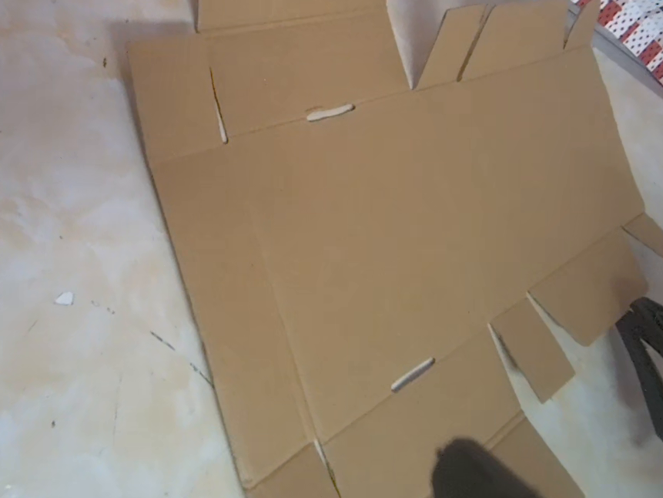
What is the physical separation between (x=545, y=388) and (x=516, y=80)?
0.689 feet

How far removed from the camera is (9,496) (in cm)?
18.1

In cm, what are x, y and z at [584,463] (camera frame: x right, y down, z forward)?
(15.9, 13.1, 43.4)

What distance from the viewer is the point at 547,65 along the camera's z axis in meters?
0.48

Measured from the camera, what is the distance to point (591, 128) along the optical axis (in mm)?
512

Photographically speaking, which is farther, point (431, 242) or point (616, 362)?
point (616, 362)

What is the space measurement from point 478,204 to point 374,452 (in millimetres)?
174

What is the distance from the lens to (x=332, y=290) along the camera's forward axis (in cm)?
29.8

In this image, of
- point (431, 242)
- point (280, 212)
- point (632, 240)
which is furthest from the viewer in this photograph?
point (632, 240)

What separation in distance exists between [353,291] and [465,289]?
95 millimetres

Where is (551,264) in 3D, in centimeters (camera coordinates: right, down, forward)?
(15.0, 0.6, 44.2)

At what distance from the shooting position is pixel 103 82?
0.22m

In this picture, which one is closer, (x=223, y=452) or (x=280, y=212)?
(x=223, y=452)

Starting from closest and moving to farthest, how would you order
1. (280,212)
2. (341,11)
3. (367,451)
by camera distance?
(280,212) < (367,451) < (341,11)

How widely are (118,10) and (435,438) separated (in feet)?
0.92

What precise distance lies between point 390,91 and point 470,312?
141 millimetres

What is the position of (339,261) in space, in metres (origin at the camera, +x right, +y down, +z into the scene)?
(0.002, 0.005, 0.304)

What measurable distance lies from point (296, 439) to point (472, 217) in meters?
0.19

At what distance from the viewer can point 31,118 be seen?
19.2 cm

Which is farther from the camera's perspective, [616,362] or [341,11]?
[616,362]

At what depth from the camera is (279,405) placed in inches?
10.50

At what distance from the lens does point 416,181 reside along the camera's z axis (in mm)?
354

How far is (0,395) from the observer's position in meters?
0.18
